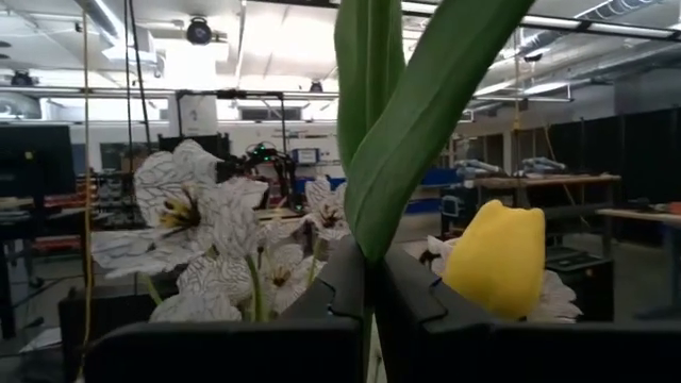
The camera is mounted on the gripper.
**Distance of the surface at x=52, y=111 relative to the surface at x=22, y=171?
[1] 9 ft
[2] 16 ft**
1

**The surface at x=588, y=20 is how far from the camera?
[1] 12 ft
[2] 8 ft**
1

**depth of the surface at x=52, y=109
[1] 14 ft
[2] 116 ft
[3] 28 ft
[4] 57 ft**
1

